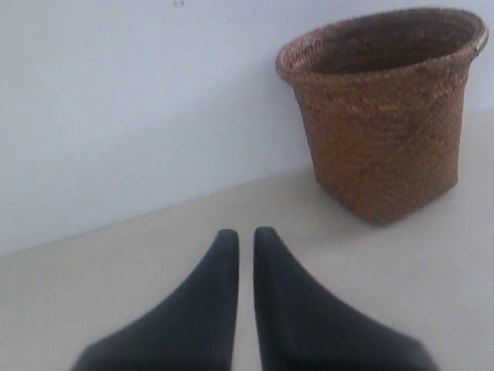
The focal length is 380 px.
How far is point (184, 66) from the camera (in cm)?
58.9
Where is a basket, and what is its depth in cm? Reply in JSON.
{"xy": [386, 116], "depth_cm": 44.2}
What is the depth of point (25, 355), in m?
0.480
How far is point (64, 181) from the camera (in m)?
0.636
